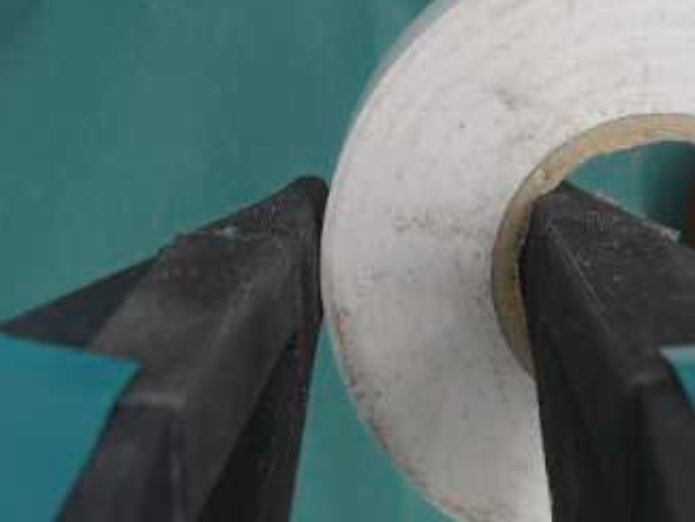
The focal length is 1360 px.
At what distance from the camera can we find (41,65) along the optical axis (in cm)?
38.0

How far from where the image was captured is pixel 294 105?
383 mm

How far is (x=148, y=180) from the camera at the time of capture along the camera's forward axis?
1.267ft

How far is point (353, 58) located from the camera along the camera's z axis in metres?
0.381

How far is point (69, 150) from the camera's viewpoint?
15.13 inches

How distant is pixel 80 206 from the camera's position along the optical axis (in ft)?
1.269

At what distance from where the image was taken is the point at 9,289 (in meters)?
0.124

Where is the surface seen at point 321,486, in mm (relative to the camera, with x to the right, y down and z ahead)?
(-7, 65, 400)

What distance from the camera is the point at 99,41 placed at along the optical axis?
380 millimetres

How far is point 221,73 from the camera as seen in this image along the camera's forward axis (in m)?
0.381

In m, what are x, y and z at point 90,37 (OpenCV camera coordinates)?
(-0.072, -0.062, 0.379)

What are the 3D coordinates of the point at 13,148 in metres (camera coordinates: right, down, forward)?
(-0.093, -0.032, 0.384)
